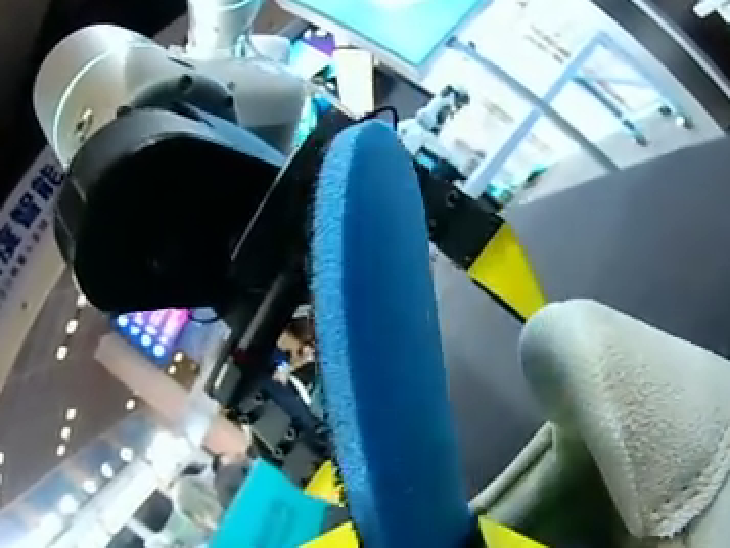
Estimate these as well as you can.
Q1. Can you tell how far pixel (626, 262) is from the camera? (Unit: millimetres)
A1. Estimated at 301 millimetres.

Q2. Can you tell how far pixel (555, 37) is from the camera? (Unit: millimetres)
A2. Estimated at 2897 millimetres.

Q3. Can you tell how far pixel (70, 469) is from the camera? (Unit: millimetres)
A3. Estimated at 5066 millimetres.

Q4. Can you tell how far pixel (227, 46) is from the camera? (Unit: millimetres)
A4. Estimated at 535 millimetres.

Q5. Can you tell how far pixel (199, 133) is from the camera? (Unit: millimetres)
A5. Estimated at 130 millimetres.

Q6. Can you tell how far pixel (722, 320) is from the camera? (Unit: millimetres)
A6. Estimated at 165 millimetres.

